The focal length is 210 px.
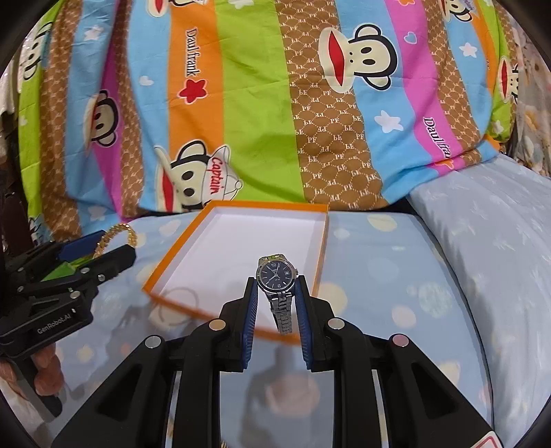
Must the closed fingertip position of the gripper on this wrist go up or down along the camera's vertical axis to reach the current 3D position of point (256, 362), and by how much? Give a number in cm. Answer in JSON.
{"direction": "down", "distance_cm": 9.1}

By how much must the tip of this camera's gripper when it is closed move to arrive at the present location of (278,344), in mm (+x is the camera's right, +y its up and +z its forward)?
(0, -76, 65)

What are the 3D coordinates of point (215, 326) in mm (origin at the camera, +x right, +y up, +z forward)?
(-24, -36, 73)

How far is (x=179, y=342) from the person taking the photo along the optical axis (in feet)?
0.223

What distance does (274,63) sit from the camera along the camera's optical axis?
1.187 feet

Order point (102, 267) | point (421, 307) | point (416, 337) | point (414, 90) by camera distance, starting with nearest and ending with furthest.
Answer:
point (102, 267)
point (416, 337)
point (421, 307)
point (414, 90)

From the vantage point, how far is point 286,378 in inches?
6.50

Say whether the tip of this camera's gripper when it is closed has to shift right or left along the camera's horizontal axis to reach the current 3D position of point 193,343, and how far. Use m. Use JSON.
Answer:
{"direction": "left", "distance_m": 0.030}

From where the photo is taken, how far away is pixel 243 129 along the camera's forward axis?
1.294 ft

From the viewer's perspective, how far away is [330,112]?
0.374m

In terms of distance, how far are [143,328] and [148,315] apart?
0.070ft

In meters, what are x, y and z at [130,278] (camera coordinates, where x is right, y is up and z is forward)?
(-0.240, -0.077, 0.283)

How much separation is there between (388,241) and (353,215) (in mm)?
78

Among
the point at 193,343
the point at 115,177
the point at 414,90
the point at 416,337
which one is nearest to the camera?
the point at 193,343

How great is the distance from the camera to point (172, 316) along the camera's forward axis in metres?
0.228

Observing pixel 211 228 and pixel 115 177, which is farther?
pixel 115 177

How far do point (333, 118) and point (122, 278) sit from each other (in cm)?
48.8

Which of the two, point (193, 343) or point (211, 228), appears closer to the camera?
point (193, 343)

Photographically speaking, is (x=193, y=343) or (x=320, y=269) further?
(x=320, y=269)

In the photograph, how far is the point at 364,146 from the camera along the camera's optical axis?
1.223 feet

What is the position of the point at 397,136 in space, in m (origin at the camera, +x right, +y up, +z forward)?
(0.249, 0.198, 0.359)

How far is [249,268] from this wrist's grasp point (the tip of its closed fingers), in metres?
0.154

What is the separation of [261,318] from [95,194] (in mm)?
597

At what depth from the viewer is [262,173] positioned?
1.339 ft

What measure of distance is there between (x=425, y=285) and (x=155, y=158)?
1.875ft

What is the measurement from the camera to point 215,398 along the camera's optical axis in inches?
1.70

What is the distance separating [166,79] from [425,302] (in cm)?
64.0
